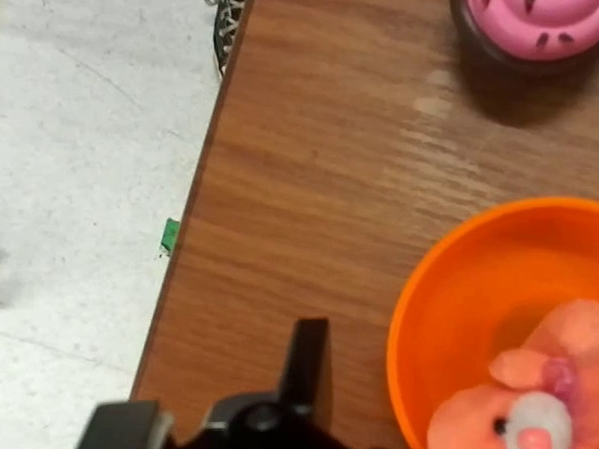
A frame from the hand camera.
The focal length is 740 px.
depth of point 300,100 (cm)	24
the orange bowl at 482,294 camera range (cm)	21
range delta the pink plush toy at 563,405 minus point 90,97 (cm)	-94
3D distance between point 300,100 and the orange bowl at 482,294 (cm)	9
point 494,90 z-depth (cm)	23
